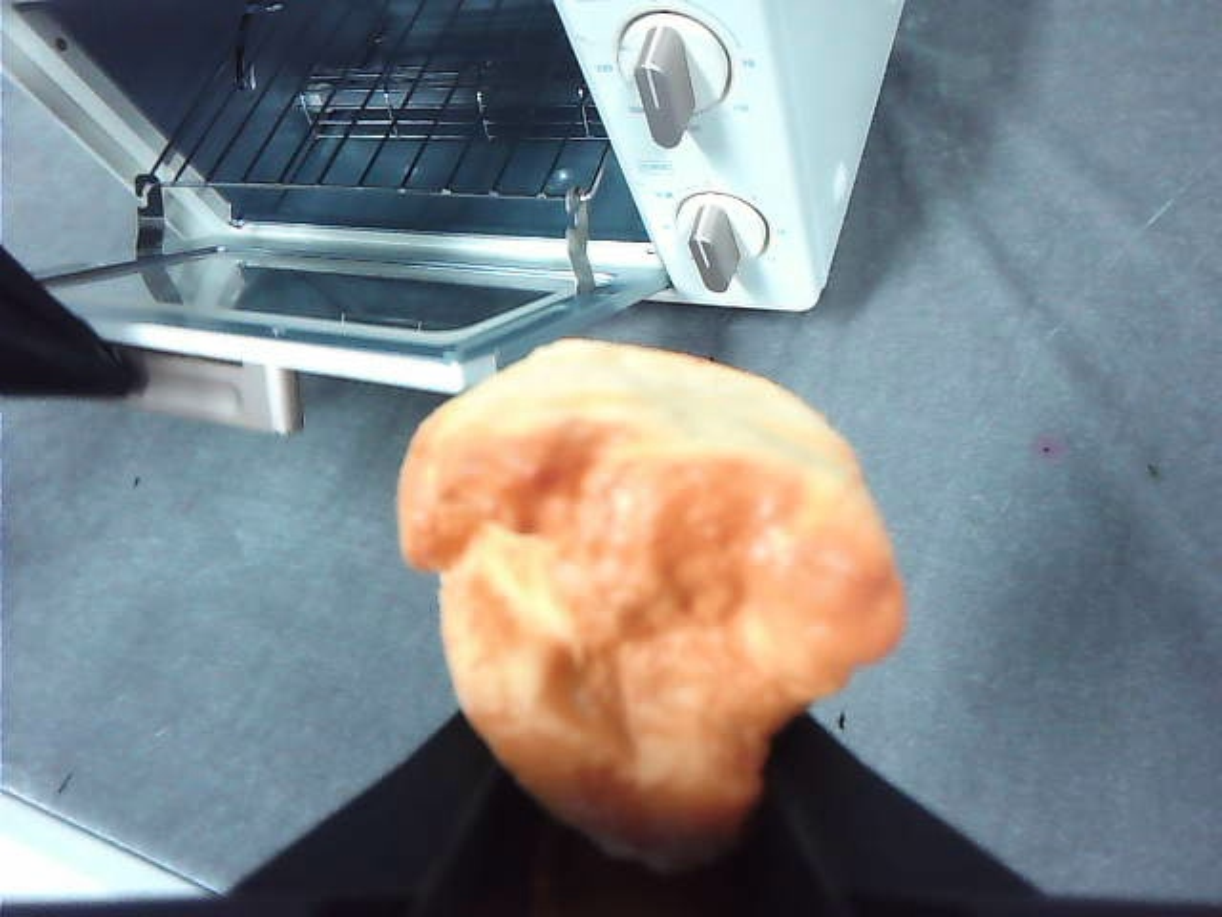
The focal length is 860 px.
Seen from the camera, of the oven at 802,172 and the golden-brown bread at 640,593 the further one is the oven.
